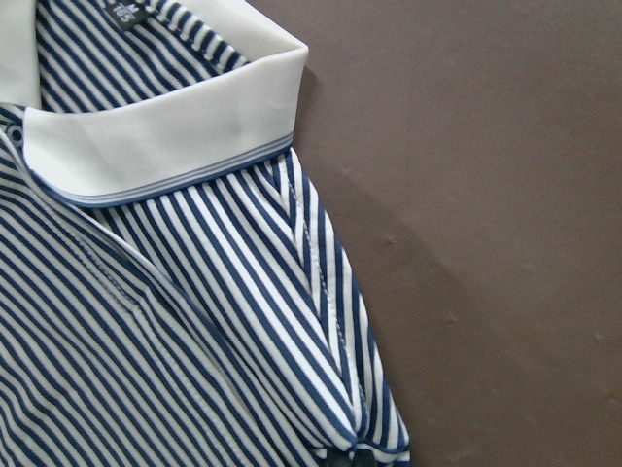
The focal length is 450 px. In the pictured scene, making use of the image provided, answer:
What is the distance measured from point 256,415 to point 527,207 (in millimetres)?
138

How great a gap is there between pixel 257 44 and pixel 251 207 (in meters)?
0.07

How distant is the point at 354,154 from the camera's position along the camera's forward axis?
0.622 ft

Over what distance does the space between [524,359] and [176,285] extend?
0.14 metres

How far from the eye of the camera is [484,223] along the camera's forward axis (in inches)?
7.17

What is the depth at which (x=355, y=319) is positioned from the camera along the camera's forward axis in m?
0.18

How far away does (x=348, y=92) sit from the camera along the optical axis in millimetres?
191

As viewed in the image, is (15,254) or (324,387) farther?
(15,254)

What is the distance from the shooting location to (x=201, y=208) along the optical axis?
0.19 metres

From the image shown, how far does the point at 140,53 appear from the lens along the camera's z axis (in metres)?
0.20

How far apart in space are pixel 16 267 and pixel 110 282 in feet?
0.15

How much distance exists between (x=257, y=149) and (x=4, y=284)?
0.429ft

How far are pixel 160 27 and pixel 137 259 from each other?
0.10m

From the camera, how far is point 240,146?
0.622ft

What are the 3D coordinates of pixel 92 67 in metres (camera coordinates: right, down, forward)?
(-0.100, -0.075, 0.204)

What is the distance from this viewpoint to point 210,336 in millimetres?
187

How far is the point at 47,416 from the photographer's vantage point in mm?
196

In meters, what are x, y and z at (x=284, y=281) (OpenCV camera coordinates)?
(-0.012, 0.021, 0.186)

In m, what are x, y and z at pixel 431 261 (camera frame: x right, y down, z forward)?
(0.049, 0.012, 0.184)

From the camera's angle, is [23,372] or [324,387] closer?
[324,387]
